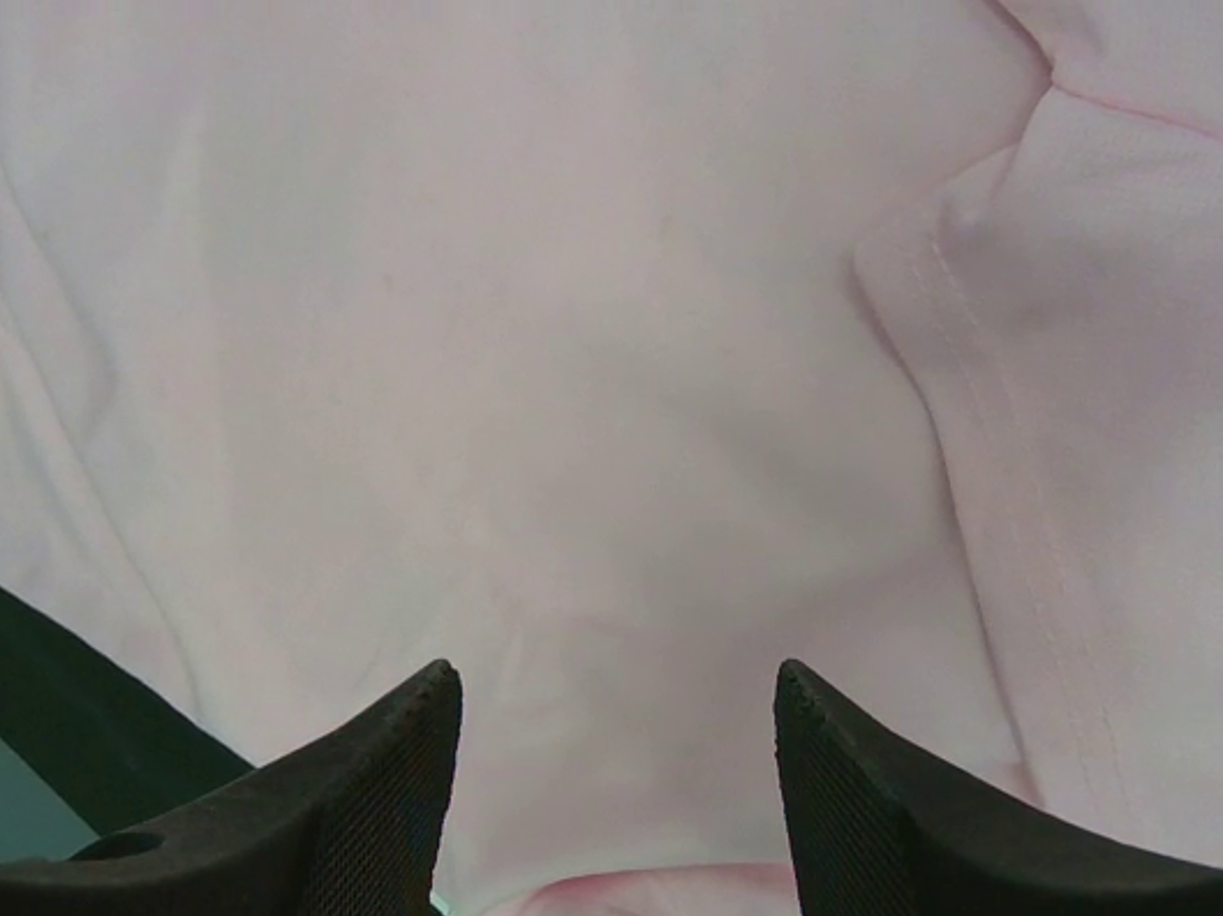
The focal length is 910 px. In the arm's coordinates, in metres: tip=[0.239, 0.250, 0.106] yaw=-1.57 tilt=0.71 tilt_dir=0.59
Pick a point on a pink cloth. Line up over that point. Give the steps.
Pink cloth: pixel (394, 336)
Where the gripper would land: (777, 543)
Error right in the image ≈ -0.115 m
Error up in the image ≈ 0.048 m
Image right, in the arm's axes = (cos(yaw), sin(yaw)) = (cos(-1.57), sin(-1.57)) = (0.001, -1.000)
Image up, in the arm's axes = (-sin(yaw), cos(yaw)) = (1.000, 0.001)
Move = error right · image right + error up · image up = -0.115 · (0.001, -1.000) + 0.048 · (1.000, 0.001) = (0.048, 0.115) m
Target = tip + move = (0.239, 0.250) + (0.048, 0.115) = (0.287, 0.365) m
Length of the move = √(0.048² + 0.115²) = 0.125 m
Lined up already (within 0.02 m)? 0.125 ≥ 0.02, so no
